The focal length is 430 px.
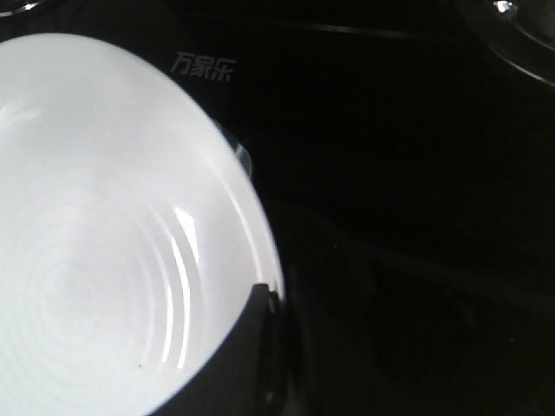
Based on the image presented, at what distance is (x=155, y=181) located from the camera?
140 millimetres

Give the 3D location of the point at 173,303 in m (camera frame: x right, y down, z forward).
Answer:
(-0.033, 0.034, 0.138)

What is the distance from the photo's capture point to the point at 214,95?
25.9 centimetres

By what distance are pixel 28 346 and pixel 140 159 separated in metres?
0.075

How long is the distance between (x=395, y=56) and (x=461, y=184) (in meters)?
0.078

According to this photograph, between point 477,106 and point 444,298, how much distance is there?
0.308 feet

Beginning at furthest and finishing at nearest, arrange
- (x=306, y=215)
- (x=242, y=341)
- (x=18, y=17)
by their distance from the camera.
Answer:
(x=18, y=17)
(x=306, y=215)
(x=242, y=341)

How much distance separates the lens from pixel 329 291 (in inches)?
8.10

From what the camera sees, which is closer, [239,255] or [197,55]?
[239,255]

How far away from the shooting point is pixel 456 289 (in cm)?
19.3

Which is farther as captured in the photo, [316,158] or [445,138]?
[316,158]

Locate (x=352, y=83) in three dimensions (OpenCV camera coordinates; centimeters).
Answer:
(4.2, -6.2, 23.3)

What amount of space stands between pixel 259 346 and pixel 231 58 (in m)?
0.220

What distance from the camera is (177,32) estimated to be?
11.06 inches

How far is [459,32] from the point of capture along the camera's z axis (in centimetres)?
21.9

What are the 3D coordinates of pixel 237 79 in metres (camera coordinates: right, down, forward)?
(-0.023, -0.071, 0.256)

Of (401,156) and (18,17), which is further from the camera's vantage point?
(18,17)

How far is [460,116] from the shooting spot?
211mm

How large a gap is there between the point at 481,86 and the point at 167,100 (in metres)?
0.158

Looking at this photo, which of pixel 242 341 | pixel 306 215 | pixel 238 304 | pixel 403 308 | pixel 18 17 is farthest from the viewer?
pixel 18 17

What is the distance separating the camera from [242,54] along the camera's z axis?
10.21 inches

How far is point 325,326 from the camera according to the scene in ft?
0.242

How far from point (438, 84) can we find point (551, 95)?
0.050 metres
